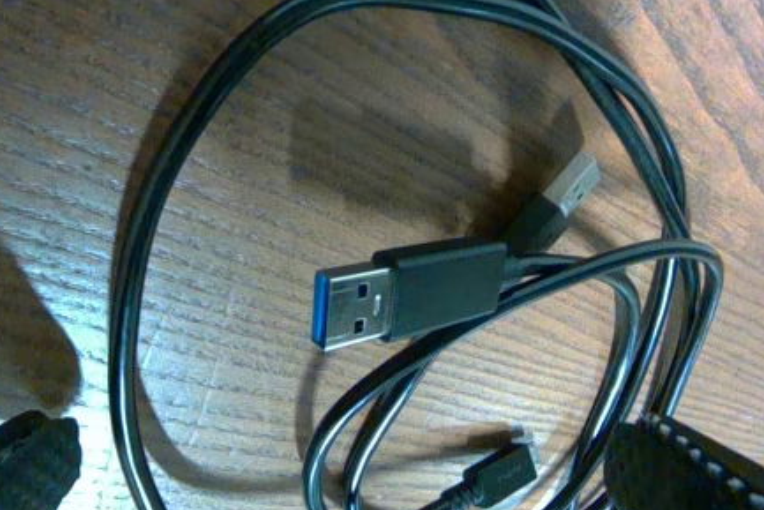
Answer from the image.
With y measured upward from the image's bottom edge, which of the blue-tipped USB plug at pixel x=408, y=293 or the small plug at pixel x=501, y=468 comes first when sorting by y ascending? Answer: The small plug.
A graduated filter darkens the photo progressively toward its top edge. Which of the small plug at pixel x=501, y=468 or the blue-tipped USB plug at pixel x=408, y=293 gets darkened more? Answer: The blue-tipped USB plug.
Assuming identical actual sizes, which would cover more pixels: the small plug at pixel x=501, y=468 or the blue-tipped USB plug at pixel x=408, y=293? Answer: The blue-tipped USB plug.
